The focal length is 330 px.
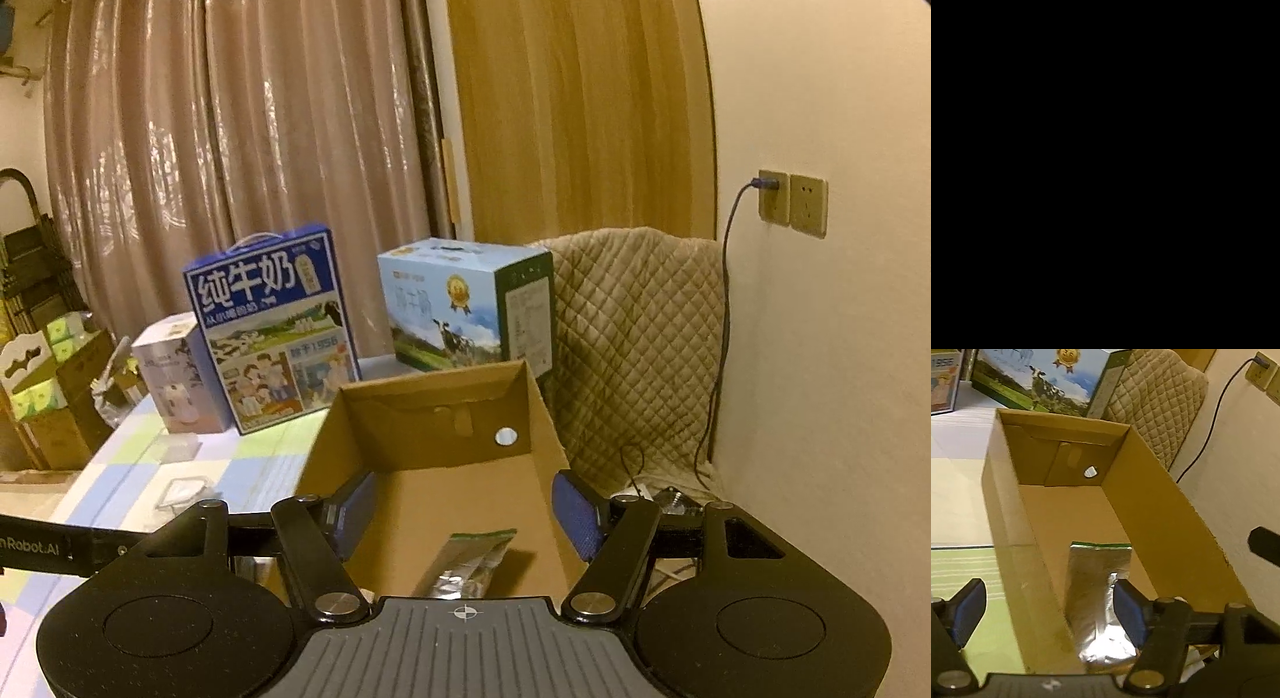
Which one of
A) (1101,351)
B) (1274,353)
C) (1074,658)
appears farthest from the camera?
(1274,353)

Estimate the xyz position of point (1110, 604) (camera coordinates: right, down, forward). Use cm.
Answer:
(0.6, 8.4, 33.7)

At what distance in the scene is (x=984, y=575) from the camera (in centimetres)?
35.7

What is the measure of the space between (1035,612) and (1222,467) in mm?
785

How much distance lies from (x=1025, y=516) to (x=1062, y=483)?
246 millimetres

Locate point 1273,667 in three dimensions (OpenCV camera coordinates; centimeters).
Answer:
(4.0, 3.3, 6.3)

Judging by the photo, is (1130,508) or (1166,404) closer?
(1130,508)

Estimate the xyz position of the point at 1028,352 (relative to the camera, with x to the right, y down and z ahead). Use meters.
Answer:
(-0.133, -0.315, 0.534)

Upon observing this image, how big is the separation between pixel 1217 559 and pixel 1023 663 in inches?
9.27

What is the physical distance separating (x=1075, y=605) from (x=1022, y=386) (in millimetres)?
433

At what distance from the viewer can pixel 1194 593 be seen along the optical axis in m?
0.39

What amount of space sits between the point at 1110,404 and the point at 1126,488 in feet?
1.18

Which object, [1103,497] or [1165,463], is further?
[1165,463]

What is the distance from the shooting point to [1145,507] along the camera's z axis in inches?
18.27

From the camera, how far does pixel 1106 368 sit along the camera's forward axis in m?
0.51

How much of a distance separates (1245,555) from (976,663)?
76.4cm

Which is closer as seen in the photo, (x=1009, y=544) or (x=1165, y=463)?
(x=1009, y=544)

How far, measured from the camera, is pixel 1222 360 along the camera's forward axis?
846 millimetres

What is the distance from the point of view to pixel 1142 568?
0.47 metres

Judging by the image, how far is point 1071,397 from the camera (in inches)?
21.76

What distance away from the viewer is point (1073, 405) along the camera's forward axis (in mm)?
559

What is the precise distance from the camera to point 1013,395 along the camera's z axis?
0.59m

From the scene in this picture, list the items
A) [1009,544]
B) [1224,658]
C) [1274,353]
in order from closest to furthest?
[1224,658]
[1009,544]
[1274,353]
